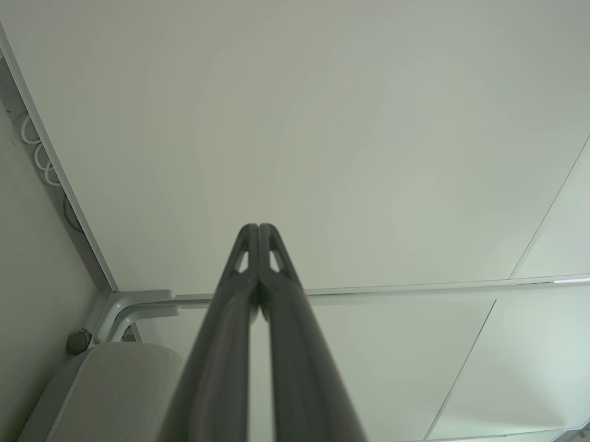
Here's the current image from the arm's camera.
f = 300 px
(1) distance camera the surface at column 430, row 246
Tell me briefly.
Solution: Estimated at 0.841 m.
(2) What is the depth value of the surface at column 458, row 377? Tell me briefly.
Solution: 1.235 m or so.
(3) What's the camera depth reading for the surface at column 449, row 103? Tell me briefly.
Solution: It's 0.614 m away.
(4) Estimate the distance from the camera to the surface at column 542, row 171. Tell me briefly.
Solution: 0.729 m or so.
